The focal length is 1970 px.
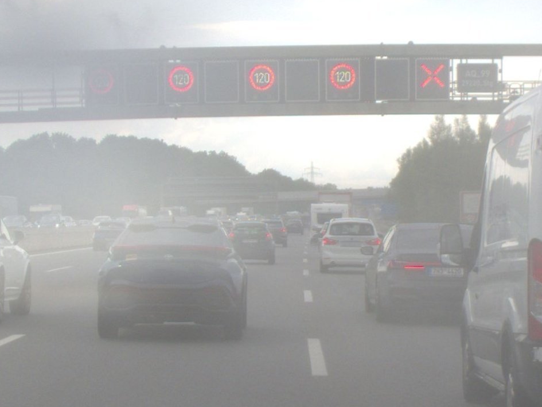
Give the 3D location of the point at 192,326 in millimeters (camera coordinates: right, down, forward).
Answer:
(-913, 1424, 22777)

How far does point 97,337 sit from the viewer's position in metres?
22.8

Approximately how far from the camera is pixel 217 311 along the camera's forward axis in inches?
900

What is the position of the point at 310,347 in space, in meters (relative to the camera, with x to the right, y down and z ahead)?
(0.48, 1.73, 23.83)

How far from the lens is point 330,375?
1965cm

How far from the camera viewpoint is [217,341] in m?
22.9

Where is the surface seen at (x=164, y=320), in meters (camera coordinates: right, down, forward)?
(-1.23, 1.35, 22.82)

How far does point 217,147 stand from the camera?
22.8 meters

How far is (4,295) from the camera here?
2635 cm

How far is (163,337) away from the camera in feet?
74.8

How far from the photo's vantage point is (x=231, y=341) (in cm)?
2282

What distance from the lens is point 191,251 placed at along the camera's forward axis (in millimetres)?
22838
